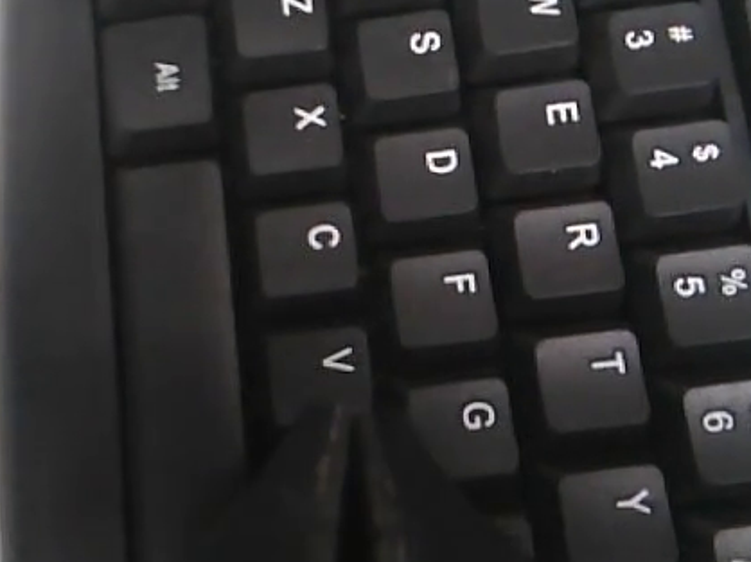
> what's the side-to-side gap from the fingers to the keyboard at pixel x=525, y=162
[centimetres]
right 2.6 centimeters
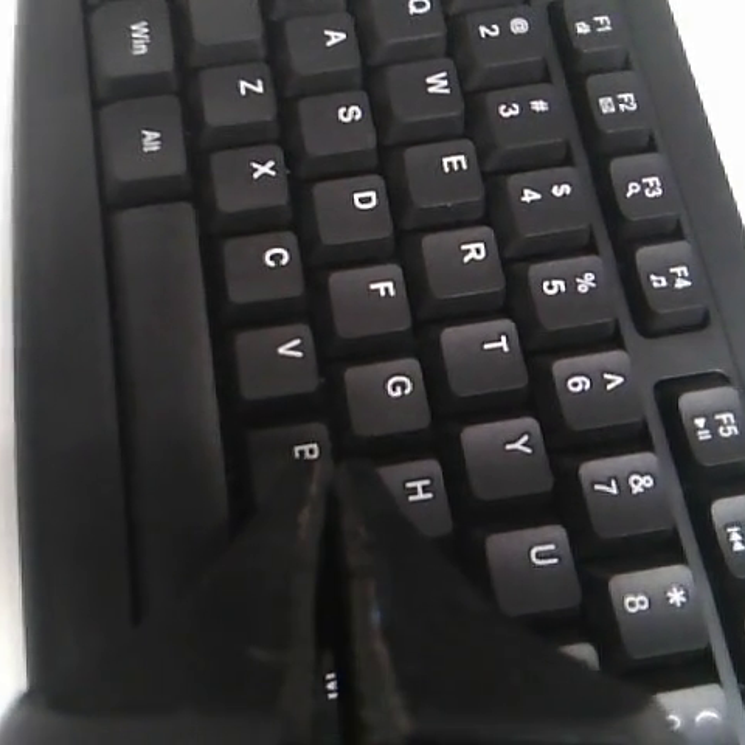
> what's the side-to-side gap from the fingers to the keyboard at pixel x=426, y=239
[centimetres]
right 1.9 centimeters
